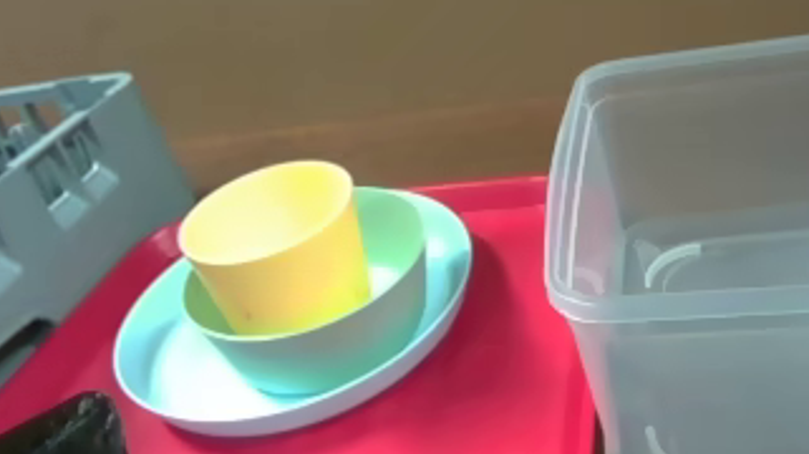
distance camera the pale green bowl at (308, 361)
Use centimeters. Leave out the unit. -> 34.6
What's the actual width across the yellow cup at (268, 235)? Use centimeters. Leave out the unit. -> 6.7
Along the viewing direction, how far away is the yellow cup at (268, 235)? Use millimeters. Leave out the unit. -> 348
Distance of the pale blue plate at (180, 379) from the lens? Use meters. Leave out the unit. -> 0.396
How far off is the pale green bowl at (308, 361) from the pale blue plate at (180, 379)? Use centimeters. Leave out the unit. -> 9.4
